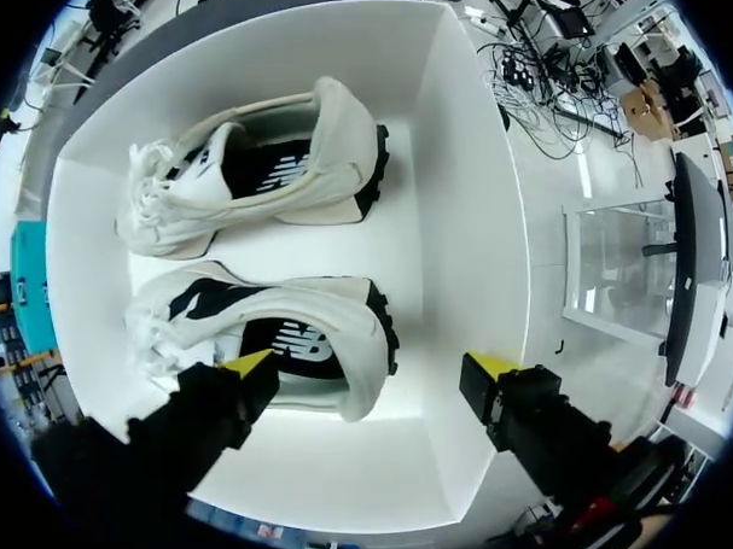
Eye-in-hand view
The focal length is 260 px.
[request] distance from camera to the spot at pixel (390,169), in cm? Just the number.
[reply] 21.0
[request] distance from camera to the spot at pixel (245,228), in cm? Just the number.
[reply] 21.9
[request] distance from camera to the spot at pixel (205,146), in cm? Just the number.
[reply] 12.3
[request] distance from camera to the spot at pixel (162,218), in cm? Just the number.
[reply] 13.6
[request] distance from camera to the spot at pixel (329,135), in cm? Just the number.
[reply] 10.0
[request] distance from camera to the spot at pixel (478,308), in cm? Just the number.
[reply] 11.7
